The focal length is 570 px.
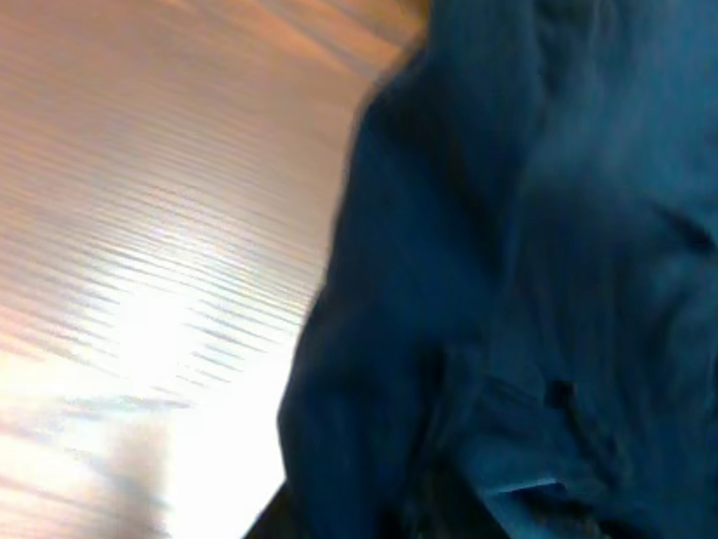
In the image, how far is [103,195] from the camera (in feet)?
0.876

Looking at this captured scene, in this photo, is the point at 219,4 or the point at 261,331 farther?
the point at 261,331

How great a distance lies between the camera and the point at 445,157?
26.0cm

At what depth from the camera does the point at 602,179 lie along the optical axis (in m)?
0.267

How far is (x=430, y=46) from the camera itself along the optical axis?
25.9 centimetres

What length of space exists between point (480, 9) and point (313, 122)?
9.2 cm

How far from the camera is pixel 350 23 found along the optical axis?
25.8 centimetres

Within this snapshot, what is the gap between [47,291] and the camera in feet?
0.904

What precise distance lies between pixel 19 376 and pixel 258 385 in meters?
0.118

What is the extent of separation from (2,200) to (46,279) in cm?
4.0

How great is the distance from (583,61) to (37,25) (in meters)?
0.242

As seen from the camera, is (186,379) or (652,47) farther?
(186,379)

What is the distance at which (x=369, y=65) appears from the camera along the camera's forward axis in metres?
0.263

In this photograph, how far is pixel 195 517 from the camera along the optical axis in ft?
1.035

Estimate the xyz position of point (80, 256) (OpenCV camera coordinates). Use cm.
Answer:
(-13.3, -0.6, 27.3)

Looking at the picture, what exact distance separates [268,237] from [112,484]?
0.161 metres

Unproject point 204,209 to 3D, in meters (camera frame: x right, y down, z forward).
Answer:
(-0.074, -0.029, 0.273)

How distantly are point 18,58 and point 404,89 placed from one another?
0.557 feet

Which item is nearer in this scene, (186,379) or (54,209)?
(54,209)

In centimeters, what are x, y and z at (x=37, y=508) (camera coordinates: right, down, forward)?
(-17.3, 12.9, 30.5)

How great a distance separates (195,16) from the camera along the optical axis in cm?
25.2
